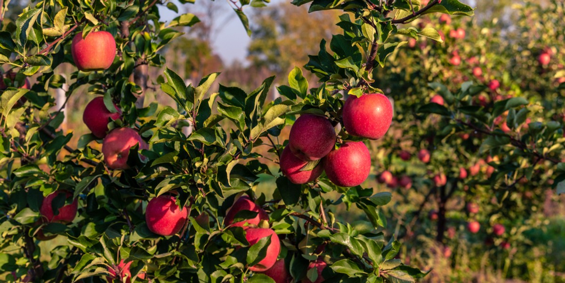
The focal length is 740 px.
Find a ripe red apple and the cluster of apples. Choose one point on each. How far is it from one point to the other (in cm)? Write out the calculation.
Ripe red apple: at (367, 115), depth ≈ 110.1 cm
Cluster of apples: at (324, 139), depth ≈ 112.7 cm
Difference in the image plane ≈ 7.4 cm
Depth difference = 112.7 - 110.1 = 2.6 cm
Distance = sqrt(difference in the image plane^2 + depth difference^2) = sqrt(7.4^2 + 2.6^2) = 7.8 cm
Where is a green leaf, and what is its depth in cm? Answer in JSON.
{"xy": [347, 268], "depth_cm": 117.3}
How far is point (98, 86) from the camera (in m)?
1.475
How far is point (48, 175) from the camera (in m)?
1.348
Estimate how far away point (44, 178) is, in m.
1.340
